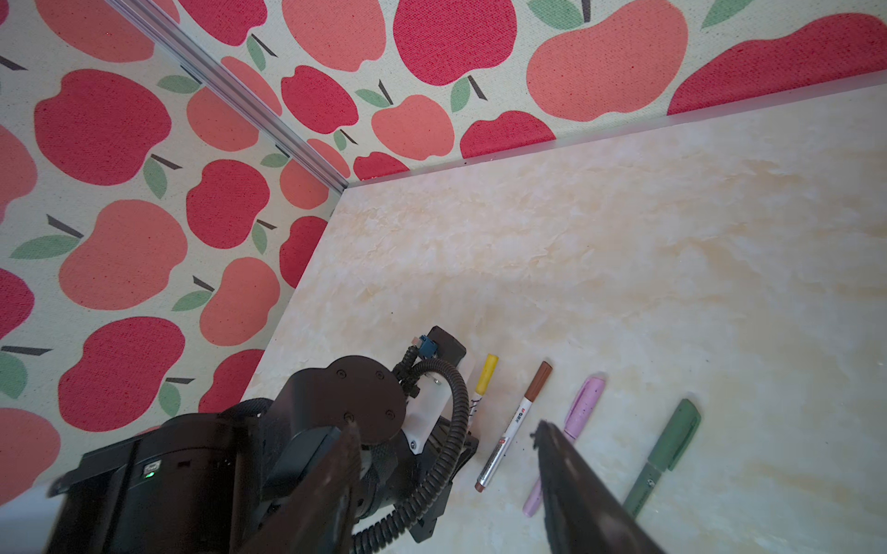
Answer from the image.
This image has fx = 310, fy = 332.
What is the separation between the fingertips and the yellow pen cap?
28 centimetres
Side of the slim pale sage-green plastic pen with respect to the end effector: left or right?
right
how far in front of the tool tip is the slim pale sage-green plastic pen, along the approach
10 centimetres
